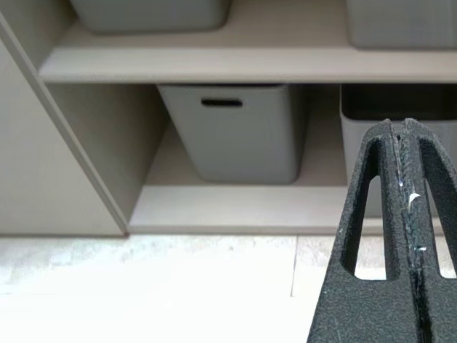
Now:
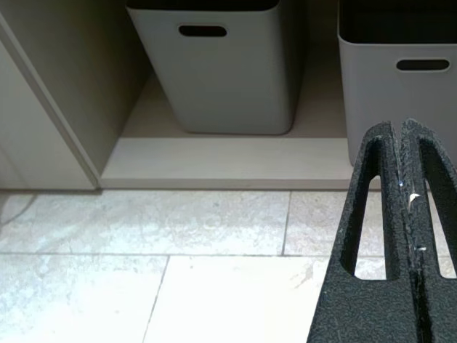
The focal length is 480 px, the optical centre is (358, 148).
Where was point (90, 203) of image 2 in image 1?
[119, 247]
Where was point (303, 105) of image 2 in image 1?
[308, 154]
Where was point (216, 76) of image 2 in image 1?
[232, 137]
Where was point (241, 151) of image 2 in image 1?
[253, 198]
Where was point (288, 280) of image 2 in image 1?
[295, 319]
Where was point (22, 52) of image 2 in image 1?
[69, 128]
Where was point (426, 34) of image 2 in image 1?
[418, 98]
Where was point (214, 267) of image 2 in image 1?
[231, 306]
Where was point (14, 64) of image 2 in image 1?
[61, 138]
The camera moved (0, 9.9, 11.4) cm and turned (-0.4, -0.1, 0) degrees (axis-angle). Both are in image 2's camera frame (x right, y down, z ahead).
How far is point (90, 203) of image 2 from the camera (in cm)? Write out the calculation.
Same point in image 1: (119, 247)
Lens distortion: small
With the camera's turn undone = (119, 247) rotated by (0.4, 0.1, 0) degrees = (120, 243)
Shift in y = 243 - 203 = 40 px
Pixels from centre = 243 - 148 = 95 px
Depth = (focal length * move down - pixels from centre * move ahead) / shift = (480 * 9.9 - 95 * 11.4) / 40 = (4752 - 1083) / 40 = 3669 / 40 = 91.7 cm
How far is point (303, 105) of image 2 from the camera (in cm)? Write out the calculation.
Same point in image 1: (308, 154)
Lens distortion: small
With the camera's turn undone = (308, 154) rotated by (0.4, 0.1, 0) degrees = (309, 151)
Shift in y = 151 - 105 = 46 px
Pixels from centre = 151 - 148 = 3 px
Depth = (focal length * move down - pixels from centre * move ahead) / shift = (480 * 9.9 - 3 * 11.4) / 46 = (4752 - 34.2) / 46 = 4717.8 / 46 = 102.6 cm
